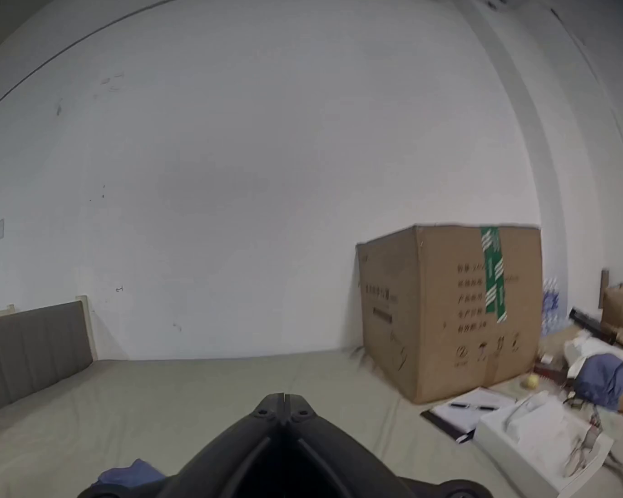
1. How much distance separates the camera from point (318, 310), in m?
1.21 m
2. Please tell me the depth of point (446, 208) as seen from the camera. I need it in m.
1.31 m
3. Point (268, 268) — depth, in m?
1.20 m
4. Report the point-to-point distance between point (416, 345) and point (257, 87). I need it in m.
1.45 m
